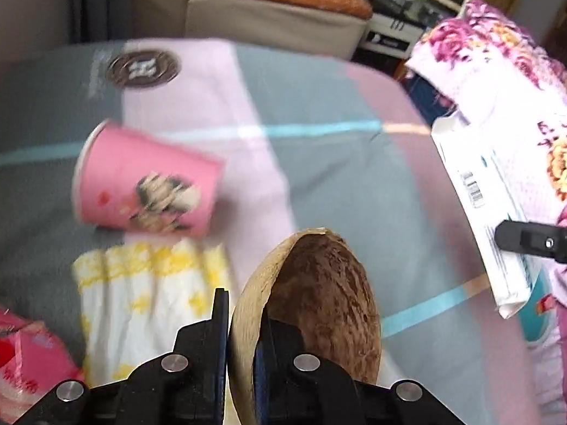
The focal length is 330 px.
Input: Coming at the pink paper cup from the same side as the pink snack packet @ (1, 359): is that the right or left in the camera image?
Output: left
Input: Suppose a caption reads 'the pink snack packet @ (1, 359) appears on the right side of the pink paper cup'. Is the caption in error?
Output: yes
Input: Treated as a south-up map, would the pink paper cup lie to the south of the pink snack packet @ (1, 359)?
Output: yes
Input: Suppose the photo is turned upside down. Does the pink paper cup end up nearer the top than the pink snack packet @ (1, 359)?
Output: no
